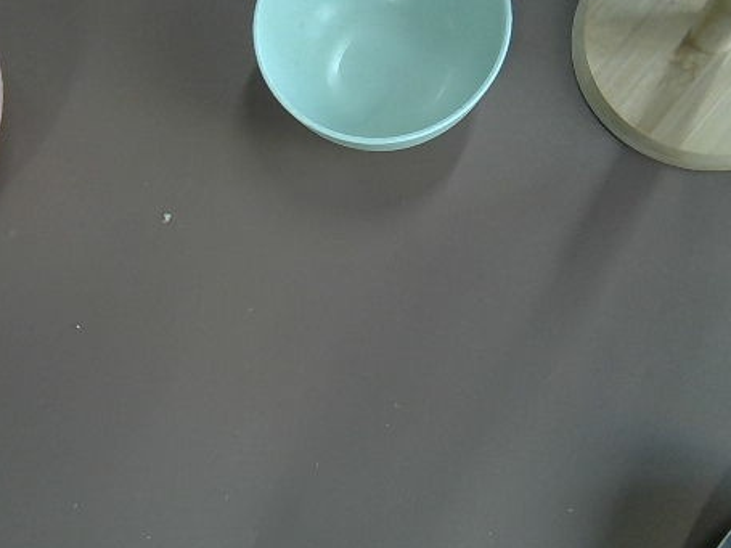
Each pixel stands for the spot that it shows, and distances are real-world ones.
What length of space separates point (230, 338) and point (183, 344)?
0.028 metres

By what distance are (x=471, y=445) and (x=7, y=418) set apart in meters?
0.267

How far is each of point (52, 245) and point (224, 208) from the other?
107 mm

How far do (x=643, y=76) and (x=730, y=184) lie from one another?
76 mm

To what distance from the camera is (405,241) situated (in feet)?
1.397

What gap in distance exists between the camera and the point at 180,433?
414 mm

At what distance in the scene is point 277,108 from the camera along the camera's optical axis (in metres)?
0.449

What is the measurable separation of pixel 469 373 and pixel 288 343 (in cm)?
10.3

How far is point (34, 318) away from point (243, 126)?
0.555 feet

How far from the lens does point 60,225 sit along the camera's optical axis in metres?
0.446

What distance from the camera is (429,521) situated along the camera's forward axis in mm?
393

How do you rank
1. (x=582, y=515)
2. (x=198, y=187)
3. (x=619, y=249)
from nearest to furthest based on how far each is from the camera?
(x=582, y=515)
(x=619, y=249)
(x=198, y=187)

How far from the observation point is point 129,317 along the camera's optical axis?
16.95 inches

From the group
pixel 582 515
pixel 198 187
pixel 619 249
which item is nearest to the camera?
pixel 582 515

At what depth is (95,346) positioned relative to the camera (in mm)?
429

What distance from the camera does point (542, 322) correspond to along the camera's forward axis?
1.345ft

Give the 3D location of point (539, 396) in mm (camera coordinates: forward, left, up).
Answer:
(402, -94, -66)

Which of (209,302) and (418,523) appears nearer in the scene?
(418,523)

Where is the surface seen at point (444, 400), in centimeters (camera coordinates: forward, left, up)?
(40.6, -4.3, -7.0)

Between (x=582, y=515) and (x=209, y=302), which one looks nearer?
(x=582, y=515)

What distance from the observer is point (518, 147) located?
0.432 metres

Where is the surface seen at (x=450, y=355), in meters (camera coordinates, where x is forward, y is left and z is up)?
(0.410, -0.047, -0.045)

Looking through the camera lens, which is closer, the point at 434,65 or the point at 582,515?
the point at 582,515
